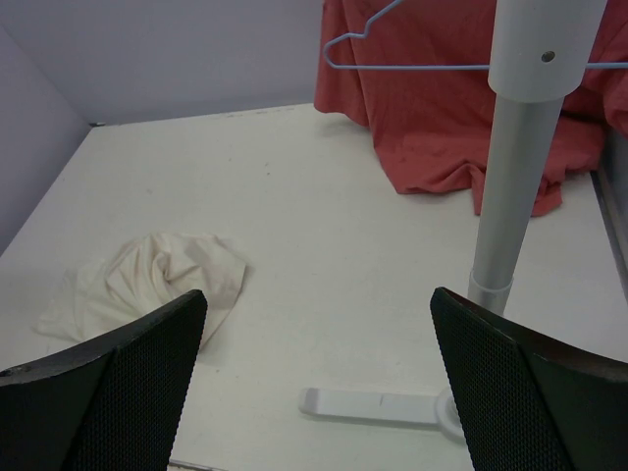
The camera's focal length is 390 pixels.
* **more distant of point (218, 178) / point (505, 395):** Point (218, 178)
* **farther one between point (31, 189) and point (111, 415):** Point (31, 189)
* **which farther point (135, 333) vs point (190, 311):** Point (190, 311)
* **point (191, 268) depth estimate:** 565 millimeters
* **straight-line distance point (218, 178) to point (190, 311):** 682 millimeters
* **d(point (111, 415), point (505, 395)):** 90 millimeters
* **point (31, 189) ↔ point (135, 333) distance:** 1053 millimeters
